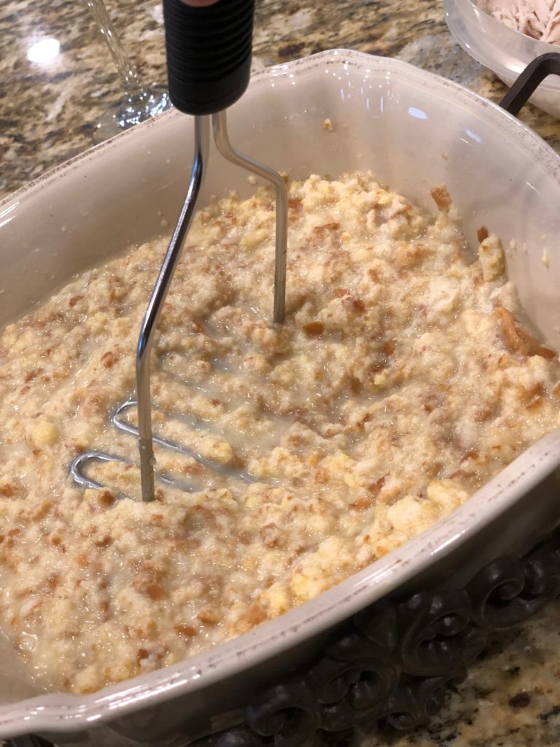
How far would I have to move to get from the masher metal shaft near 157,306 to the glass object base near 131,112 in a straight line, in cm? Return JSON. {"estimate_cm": 23}
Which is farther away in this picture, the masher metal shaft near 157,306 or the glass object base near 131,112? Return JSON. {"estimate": "glass object base"}
